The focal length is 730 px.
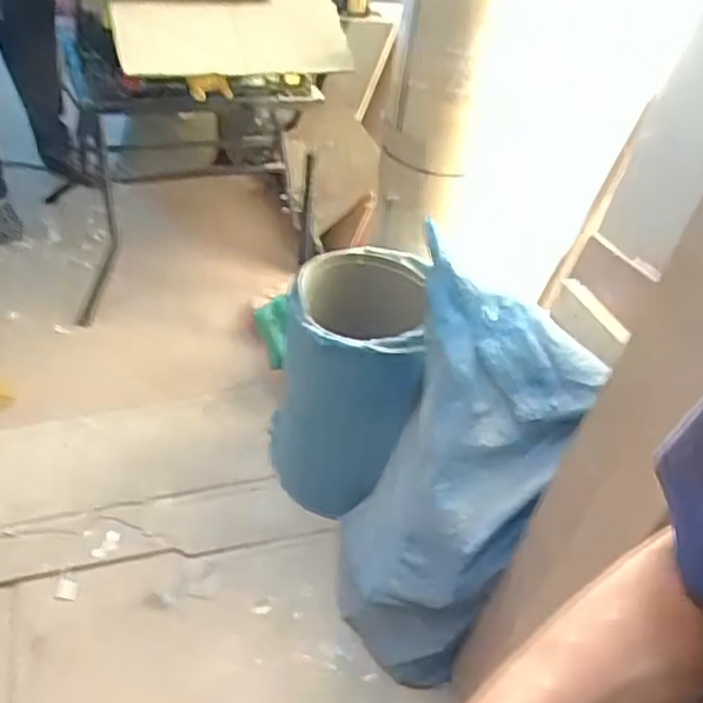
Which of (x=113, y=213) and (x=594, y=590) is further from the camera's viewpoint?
(x=113, y=213)

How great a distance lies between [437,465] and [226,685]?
601mm

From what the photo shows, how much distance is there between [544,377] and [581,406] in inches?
2.82

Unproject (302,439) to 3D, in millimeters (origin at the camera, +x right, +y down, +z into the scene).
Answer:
(-103, 183, 1523)

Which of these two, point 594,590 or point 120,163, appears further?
point 120,163

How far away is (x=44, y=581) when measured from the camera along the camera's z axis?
1.468m

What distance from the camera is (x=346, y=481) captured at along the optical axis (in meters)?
1.579

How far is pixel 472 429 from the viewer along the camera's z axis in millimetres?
1172

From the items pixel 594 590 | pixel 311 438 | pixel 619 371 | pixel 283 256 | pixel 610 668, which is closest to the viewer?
pixel 610 668

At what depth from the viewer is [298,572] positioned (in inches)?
61.39

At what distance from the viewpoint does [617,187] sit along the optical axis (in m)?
1.164

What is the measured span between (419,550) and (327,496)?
1.447 ft

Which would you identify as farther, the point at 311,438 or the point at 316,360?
the point at 311,438

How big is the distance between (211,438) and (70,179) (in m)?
1.013

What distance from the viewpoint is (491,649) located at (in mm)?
1300

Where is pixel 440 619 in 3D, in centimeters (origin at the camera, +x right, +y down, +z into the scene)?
(15.9, 47.5, 129.8)

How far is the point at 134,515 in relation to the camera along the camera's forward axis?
1603 millimetres

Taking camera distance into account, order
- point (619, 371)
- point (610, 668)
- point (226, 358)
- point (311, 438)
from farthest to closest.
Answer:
1. point (226, 358)
2. point (311, 438)
3. point (619, 371)
4. point (610, 668)

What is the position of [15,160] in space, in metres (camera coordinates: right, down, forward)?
(-1.012, -0.575, 2.216)

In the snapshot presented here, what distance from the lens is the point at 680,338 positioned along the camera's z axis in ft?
2.627

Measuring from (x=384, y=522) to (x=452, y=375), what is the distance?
283 mm

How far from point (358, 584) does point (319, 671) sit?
0.221 meters

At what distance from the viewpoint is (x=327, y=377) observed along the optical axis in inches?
54.02
